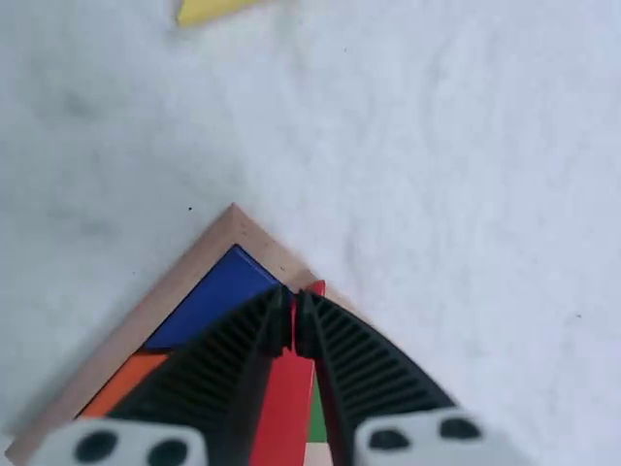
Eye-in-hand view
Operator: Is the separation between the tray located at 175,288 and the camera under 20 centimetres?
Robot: Yes.
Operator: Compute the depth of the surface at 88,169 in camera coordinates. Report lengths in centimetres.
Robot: 16.0 centimetres.
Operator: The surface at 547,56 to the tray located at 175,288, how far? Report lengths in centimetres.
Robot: 15.9 centimetres.
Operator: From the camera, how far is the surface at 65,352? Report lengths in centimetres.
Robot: 17.1 centimetres.
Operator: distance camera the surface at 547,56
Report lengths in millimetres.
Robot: 157 millimetres.
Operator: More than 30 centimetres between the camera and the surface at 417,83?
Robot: No.
